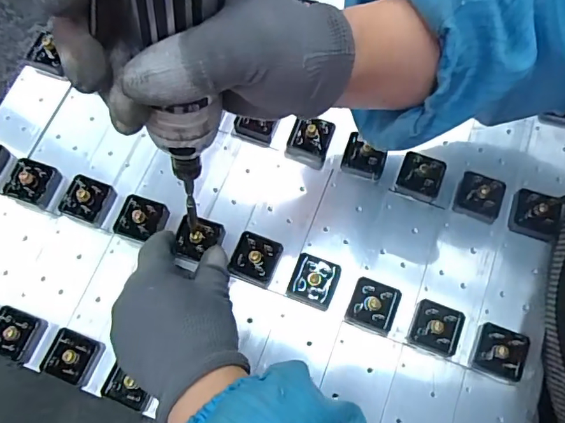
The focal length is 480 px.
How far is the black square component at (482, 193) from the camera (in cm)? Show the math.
Edge pixels: (456, 189), (501, 204)
Real size ~ 3.9 cm
Apparent size = sqrt((501 - 456)**2 + (204 - 189)**2) = 47 px
Depth = focal length * real size / apparent size = 480 * 3.9 / 47 = 39.8 cm
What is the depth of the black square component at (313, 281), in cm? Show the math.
Edge pixels: (322, 258), (305, 304)
Real size ~ 3.8 cm
Apparent size = sqrt((322 - 305)**2 + (304 - 258)**2) = 49 px
Depth = focal length * real size / apparent size = 480 * 3.8 / 49 = 37.2 cm
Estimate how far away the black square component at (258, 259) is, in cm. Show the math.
Edge pixels: (263, 237), (245, 281)
Real size ~ 3.8 cm
Apparent size = sqrt((263 - 245)**2 + (281 - 237)**2) = 48 px
Depth = focal length * real size / apparent size = 480 * 3.8 / 48 = 38.0 cm
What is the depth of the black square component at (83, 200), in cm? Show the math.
Edge pixels: (65, 191), (109, 210)
Real size ~ 3.9 cm
Apparent size = sqrt((109 - 65)**2 + (210 - 191)**2) = 48 px
Depth = focal length * real size / apparent size = 480 * 3.9 / 48 = 39.0 cm
